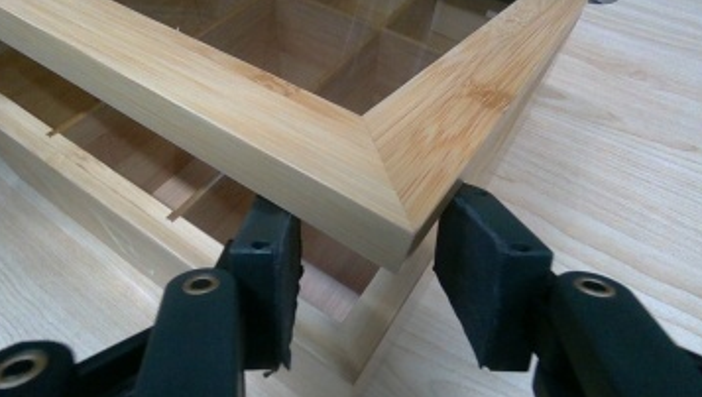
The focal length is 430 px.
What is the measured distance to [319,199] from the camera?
0.262ft

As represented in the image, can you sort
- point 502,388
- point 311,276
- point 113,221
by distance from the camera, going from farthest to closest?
point 311,276, point 502,388, point 113,221

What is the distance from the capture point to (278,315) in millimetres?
74

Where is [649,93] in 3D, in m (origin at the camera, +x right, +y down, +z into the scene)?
(0.212, -0.075, 0.313)

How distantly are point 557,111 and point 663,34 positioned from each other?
0.150m

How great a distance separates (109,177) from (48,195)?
0.321ft

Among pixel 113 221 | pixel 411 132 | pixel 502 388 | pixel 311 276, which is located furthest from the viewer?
pixel 311 276

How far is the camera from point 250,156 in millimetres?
82

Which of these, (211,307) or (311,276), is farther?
(311,276)

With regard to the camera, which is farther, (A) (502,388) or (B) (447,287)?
(A) (502,388)

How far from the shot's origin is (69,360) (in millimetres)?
53

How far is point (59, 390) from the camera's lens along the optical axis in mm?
48

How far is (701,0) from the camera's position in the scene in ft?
1.294

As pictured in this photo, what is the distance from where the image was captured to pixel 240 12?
0.732 ft

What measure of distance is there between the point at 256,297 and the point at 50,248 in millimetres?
200

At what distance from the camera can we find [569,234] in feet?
0.780

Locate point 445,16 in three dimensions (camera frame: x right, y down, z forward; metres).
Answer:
(0.058, -0.112, 0.264)

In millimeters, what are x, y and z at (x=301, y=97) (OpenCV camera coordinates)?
(-11, -22, 94)

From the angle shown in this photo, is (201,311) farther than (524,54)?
No

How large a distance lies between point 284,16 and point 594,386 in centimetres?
23.8

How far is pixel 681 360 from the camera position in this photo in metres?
0.055

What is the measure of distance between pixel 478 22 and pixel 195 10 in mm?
180

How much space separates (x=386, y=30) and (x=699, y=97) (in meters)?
0.248
